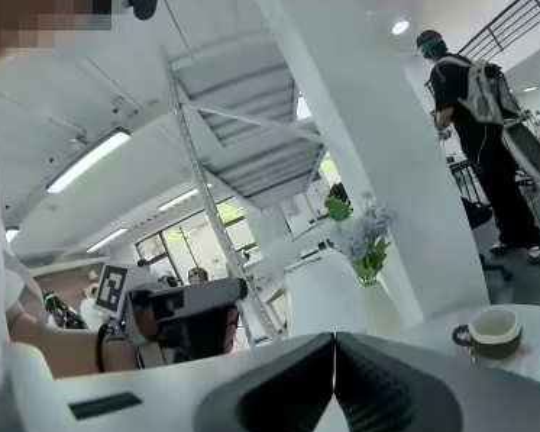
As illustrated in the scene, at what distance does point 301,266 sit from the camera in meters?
2.242

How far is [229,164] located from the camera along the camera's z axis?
3.081ft

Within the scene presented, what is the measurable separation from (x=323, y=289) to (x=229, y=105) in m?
1.269

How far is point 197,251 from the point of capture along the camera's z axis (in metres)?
4.911

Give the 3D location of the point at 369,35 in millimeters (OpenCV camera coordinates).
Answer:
(253, -533, 487)

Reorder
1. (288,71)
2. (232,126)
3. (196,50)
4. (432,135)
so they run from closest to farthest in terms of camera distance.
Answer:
(432,135)
(196,50)
(288,71)
(232,126)

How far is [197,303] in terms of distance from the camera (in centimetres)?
22.9

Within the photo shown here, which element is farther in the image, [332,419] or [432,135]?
[432,135]

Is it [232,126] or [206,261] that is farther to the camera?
[206,261]

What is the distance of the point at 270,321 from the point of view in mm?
735

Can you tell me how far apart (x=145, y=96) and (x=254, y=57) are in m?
1.679

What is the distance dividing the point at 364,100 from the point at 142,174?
12.146ft

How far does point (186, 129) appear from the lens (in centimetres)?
75.9

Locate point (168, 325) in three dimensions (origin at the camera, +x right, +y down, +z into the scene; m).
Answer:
(-0.122, 0.123, 0.241)

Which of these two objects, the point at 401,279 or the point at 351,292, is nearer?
the point at 401,279

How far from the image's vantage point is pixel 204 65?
2.813 ft

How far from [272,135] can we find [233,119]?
58.6 cm

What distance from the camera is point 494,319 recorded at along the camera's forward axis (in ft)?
0.799

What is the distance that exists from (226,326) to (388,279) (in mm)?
549

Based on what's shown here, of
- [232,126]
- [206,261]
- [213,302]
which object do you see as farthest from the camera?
[206,261]

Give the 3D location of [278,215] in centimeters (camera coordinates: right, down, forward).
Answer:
(19.4, -1.6, 510.3)

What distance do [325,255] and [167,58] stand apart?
6.819 ft

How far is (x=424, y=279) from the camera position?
45.2 centimetres
